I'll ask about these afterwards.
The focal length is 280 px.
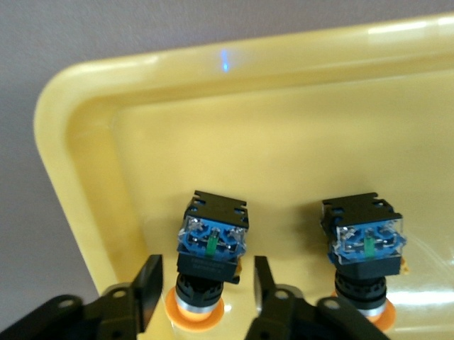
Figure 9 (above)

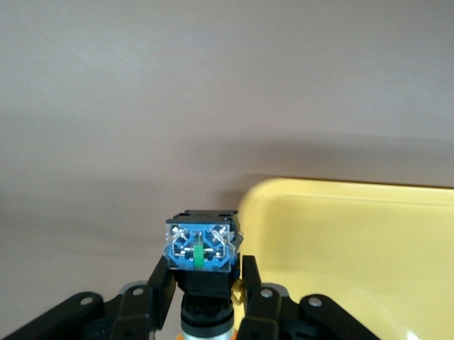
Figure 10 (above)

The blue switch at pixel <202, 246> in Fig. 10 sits 13.0 centimetres from the camera.
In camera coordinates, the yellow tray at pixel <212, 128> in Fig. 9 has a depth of 15.0 centimetres.
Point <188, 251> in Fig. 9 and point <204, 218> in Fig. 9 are 2.2 centimetres apart.
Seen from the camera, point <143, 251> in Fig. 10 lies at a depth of 28.0 centimetres.
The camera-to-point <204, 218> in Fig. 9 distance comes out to 14.4 centimetres.
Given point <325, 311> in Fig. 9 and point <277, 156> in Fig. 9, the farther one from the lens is point <277, 156> in Fig. 9.
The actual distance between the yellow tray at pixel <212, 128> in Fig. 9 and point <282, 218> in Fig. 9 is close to 7.1 centimetres.
